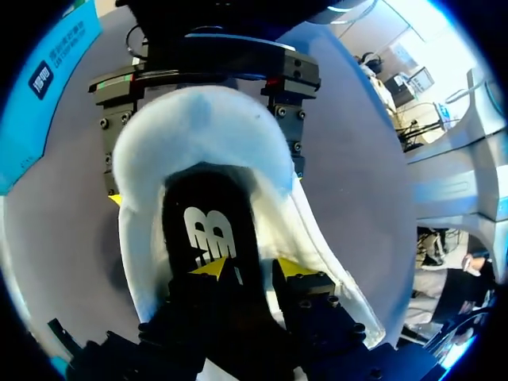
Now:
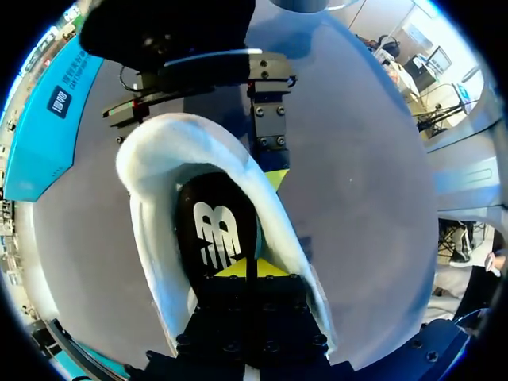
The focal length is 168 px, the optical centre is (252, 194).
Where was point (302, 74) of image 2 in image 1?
hidden
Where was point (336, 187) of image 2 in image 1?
[327, 196]
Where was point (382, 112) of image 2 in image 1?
[369, 126]
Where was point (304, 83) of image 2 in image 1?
hidden
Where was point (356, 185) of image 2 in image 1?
[345, 194]
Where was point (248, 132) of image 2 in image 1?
hidden
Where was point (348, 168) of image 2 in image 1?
[338, 178]
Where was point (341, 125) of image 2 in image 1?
[333, 136]
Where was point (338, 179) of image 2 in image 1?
[329, 188]
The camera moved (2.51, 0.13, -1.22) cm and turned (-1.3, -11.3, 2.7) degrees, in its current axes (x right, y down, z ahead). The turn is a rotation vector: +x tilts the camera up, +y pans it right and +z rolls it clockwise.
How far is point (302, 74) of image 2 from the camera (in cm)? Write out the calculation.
In image 1: hidden, so can't triangulate
Depth ≈ 18.2 cm
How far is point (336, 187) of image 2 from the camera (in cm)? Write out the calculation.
In image 1: (327, 196)
Lens distortion: too large to triangulate
Depth ≈ 16.9 cm
